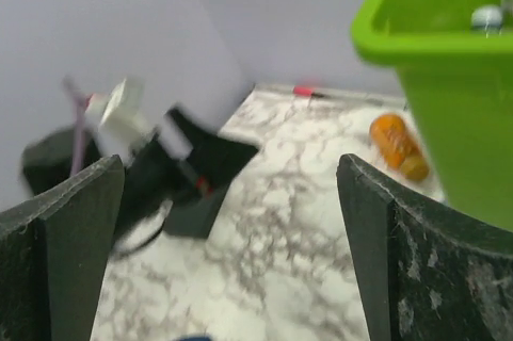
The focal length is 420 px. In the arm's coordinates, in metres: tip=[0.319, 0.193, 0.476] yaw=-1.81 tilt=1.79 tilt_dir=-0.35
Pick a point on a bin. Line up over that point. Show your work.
Bin: pixel (497, 101)
Spot straight below the gripper: below the picture
Error right in the picture ≈ 0.138 m
Error up in the picture ≈ 0.132 m
Picture right, in the arm's axes = (cos(yaw), sin(yaw)) = (cos(-1.81), sin(-1.81)) = (-0.237, -0.972)
Picture up, in the arm's axes = (-sin(yaw), cos(yaw)) = (0.972, -0.237)
Move = error right * picture right + error up * picture up = 0.138 * (-0.237, -0.972) + 0.132 * (0.972, -0.237) = (0.096, -0.165) m
Goal = tip + move = (0.319, 0.193) + (0.096, -0.165) = (0.415, 0.028) m
Distance to move = sqrt(0.096^2 + (-0.165)^2) = 0.191 m
Lined up before moving (within 0.02 m)? 0.191 >= 0.02, so no
